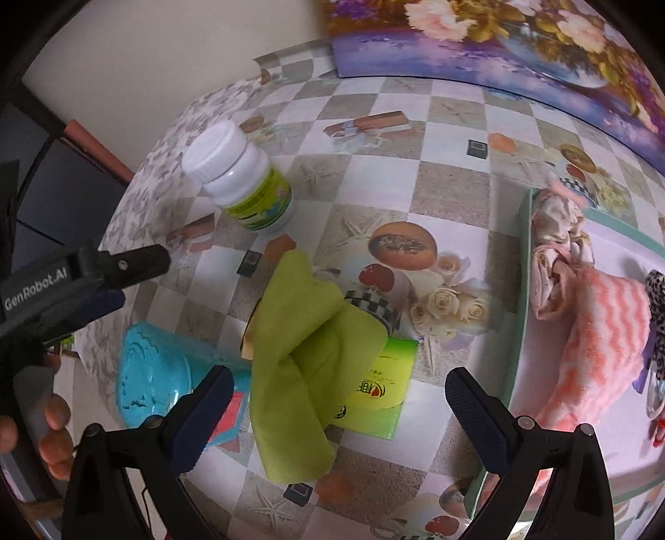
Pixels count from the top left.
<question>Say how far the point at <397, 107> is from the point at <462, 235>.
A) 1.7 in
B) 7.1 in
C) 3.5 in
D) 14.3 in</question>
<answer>B) 7.1 in</answer>
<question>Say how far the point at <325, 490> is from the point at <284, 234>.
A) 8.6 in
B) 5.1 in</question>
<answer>A) 8.6 in</answer>
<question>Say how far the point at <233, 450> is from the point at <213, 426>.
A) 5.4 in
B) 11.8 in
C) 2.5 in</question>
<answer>A) 5.4 in</answer>
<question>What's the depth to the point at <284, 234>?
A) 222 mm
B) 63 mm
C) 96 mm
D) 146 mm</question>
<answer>A) 222 mm</answer>
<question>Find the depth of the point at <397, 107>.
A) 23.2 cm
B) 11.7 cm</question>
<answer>A) 23.2 cm</answer>
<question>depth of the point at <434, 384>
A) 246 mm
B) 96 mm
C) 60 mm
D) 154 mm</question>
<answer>D) 154 mm</answer>
